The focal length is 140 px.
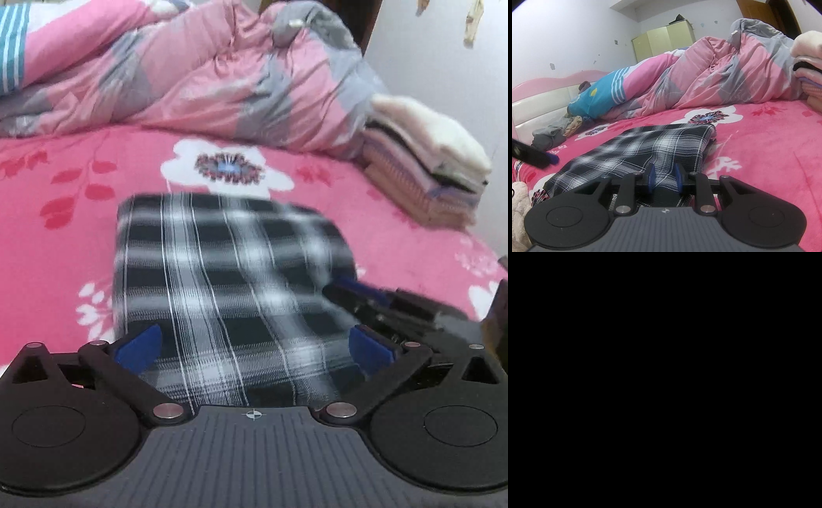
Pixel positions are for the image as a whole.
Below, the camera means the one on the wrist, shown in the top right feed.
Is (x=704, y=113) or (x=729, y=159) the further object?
(x=704, y=113)

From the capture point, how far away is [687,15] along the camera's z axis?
80.01 inches

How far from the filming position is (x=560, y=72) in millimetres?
1079

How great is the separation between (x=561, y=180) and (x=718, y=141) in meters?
0.255

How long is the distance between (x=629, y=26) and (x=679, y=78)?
2.410 metres

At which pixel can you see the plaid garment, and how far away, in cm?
(647, 147), 19.9 cm

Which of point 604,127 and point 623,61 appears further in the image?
point 623,61

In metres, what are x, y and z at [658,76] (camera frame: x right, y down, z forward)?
(-0.041, -0.308, 0.762)

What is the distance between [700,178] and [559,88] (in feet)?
4.872

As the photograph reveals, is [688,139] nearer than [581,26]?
Yes

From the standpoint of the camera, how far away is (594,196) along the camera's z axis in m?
0.061

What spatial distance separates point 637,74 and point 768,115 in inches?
26.02

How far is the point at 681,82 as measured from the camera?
25.74 inches

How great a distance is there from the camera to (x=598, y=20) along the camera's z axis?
58.95 inches

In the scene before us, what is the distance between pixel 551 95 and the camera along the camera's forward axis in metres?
0.969

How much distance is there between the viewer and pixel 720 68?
0.514m

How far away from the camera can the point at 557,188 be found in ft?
0.421

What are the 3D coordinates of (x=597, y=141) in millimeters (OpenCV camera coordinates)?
(-252, 33, 497)
